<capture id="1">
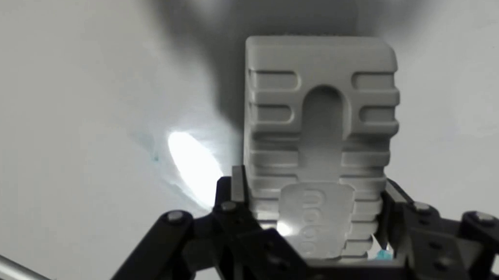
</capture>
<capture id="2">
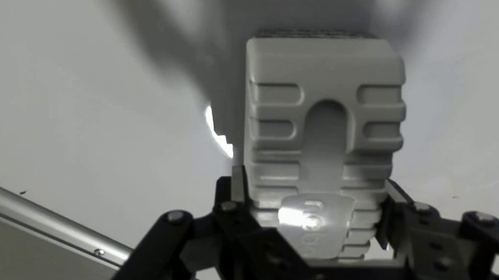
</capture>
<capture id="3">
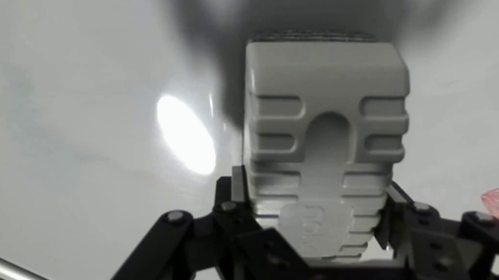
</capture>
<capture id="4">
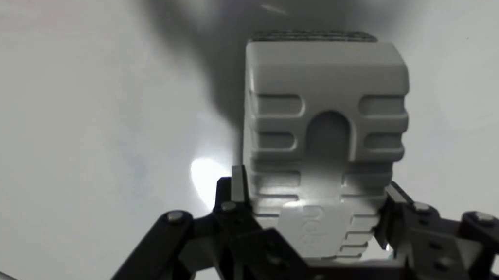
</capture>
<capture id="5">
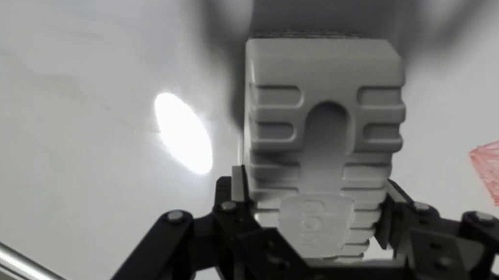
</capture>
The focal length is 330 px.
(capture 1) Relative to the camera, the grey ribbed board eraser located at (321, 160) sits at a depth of 13cm.
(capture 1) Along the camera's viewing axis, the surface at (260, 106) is 12cm out.
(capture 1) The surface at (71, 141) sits 18cm from the camera.
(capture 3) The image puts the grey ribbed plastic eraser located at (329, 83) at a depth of 12cm.
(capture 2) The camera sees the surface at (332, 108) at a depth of 12cm.
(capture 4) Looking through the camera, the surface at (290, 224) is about 14cm away.
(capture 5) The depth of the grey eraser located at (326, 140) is 13cm.
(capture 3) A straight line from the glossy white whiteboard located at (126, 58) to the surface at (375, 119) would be 11cm long.
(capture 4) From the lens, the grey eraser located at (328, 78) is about 12cm away.
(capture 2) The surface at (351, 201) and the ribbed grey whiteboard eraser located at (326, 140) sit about 3cm from each other.
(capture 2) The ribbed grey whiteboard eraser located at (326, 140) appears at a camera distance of 13cm.
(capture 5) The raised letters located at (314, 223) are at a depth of 14cm.
